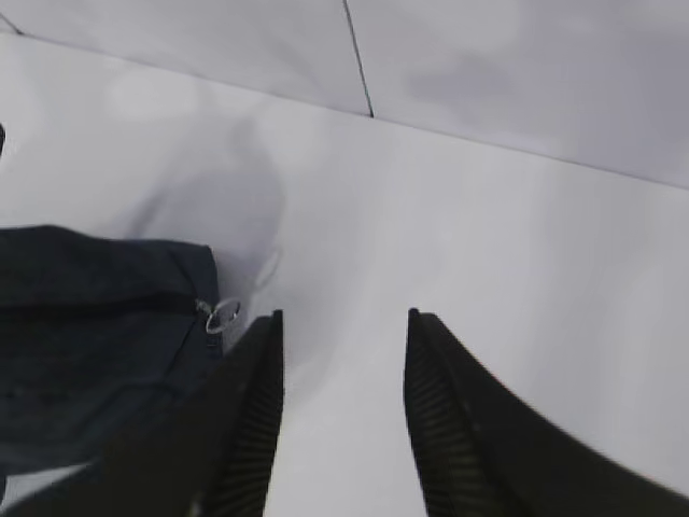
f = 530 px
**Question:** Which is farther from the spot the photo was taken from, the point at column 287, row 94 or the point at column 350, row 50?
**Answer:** I think the point at column 287, row 94.

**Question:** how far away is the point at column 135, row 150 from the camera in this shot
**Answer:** Roughly 0.502 metres.

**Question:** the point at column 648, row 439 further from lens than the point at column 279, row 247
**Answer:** No

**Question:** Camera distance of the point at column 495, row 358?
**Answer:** Maybe 0.366 metres.

